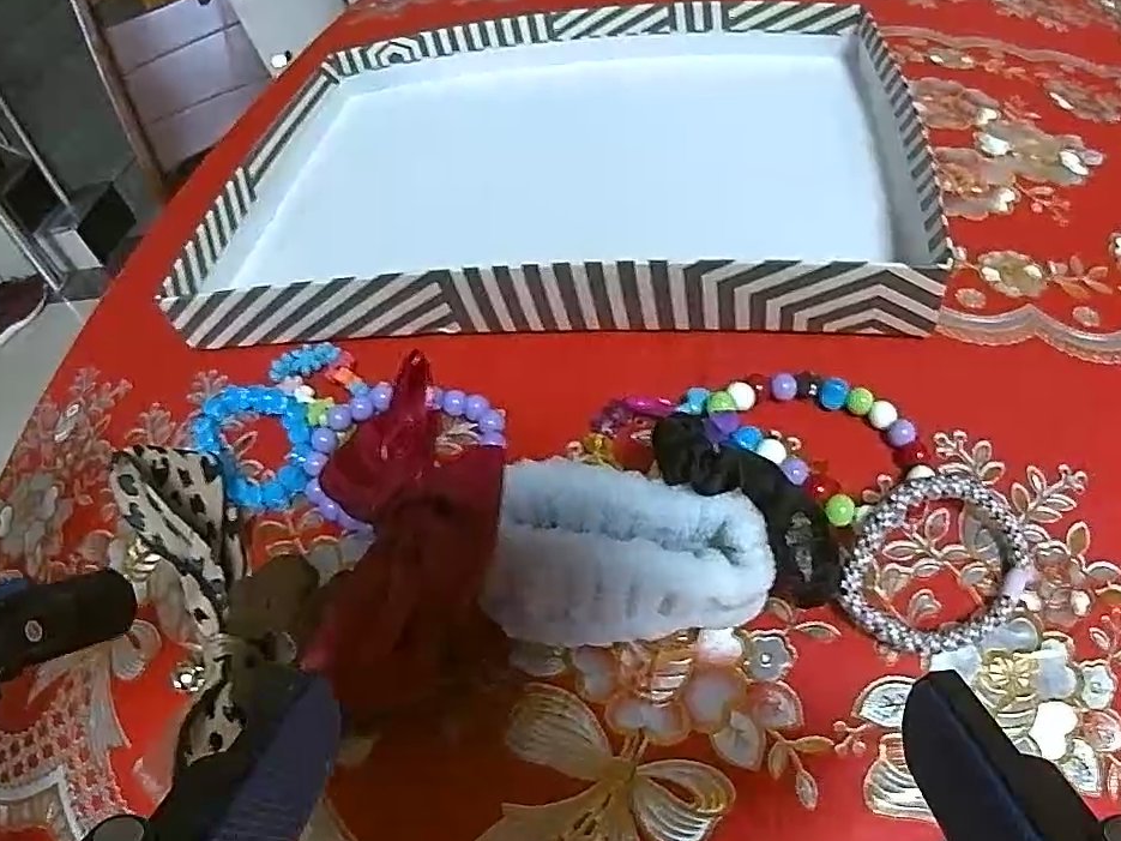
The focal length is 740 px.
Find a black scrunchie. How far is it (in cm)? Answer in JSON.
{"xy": [693, 461], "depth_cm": 18.4}
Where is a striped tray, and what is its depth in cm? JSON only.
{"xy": [214, 298], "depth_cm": 27.2}
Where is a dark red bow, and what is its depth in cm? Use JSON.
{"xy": [399, 629], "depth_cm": 17.7}
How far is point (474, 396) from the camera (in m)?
0.26
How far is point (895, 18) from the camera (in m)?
0.40
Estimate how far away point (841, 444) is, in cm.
23.5
